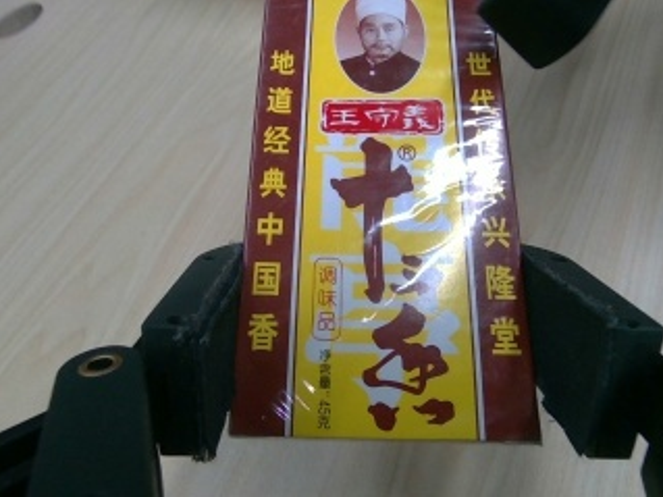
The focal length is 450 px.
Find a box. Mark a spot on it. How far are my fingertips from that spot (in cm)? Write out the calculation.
Where the fingertips would meet: at (377, 277), depth ≈ 11.4 cm
Box: at (383, 329), depth ≈ 8.3 cm
Ahead = object depth - fingertip depth = 8.3 - 11.4 = -3.1 cm
Right of the fingertips ≈ -0.1 cm
Down from the fingertips ≈ 0.8 cm
Straight-line distance = √(ahead² + right² + down²) = √((-3.1)² + (-0.1)² + 0.8²) = 3.2 cm
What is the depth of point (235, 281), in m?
0.083
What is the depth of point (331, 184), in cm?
9.2
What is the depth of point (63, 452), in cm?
4.8
